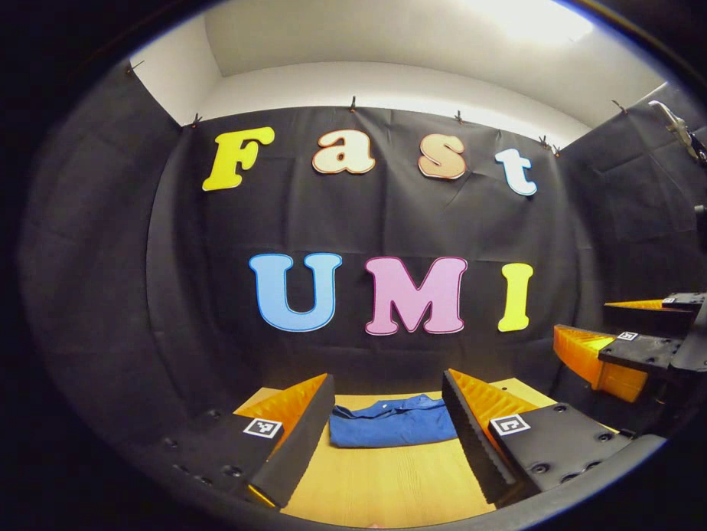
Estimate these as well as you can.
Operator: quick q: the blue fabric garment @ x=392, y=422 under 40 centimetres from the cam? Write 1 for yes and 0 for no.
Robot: 0
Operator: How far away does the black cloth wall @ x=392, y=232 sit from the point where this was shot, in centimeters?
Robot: approx. 87.3 centimetres
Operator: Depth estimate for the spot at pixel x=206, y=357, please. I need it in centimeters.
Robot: approx. 82.5 centimetres
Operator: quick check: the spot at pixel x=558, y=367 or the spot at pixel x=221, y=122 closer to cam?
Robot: the spot at pixel x=558, y=367
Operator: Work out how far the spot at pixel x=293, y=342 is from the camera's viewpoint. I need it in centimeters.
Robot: approx. 88.3 centimetres
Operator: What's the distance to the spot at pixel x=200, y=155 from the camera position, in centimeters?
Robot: approx. 93.6 centimetres
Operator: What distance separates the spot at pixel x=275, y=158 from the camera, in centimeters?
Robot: approx. 93.1 centimetres
